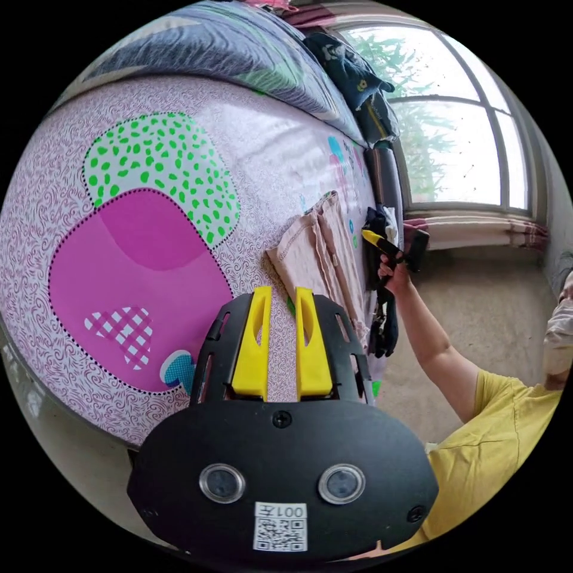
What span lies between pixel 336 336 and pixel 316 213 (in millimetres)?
229

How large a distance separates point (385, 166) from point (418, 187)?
797mm

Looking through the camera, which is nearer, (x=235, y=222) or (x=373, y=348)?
(x=235, y=222)

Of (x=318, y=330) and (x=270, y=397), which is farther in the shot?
(x=270, y=397)

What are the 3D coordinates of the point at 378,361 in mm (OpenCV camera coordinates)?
(652, 508, 1056)

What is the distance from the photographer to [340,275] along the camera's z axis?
36.1cm

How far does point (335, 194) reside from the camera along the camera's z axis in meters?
0.330

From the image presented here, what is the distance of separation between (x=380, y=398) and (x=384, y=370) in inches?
7.97

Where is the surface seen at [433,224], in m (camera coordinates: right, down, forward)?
(1.315, -0.610, 1.112)

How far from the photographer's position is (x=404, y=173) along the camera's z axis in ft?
3.825

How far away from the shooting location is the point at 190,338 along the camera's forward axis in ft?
0.375

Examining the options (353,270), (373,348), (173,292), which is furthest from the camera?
(373,348)

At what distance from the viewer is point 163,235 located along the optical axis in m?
0.094

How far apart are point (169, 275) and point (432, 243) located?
186.9 cm

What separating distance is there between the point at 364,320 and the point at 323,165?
0.560 metres

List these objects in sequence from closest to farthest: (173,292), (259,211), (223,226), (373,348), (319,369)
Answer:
(319,369), (173,292), (223,226), (259,211), (373,348)

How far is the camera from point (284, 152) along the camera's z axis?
20.4 centimetres

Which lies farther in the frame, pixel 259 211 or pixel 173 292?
pixel 259 211

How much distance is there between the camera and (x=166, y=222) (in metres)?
0.095

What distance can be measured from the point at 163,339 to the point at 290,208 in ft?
0.710

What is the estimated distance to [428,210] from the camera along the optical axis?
1.248 m

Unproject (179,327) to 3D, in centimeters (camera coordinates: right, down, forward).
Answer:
(-8.1, 2.7, 10.7)

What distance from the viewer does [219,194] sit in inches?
5.06
